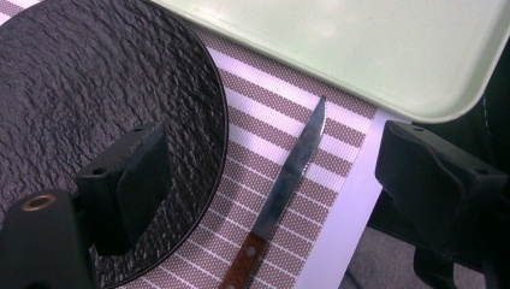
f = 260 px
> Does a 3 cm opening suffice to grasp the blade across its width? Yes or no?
yes
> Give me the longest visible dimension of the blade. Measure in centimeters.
10.1 cm
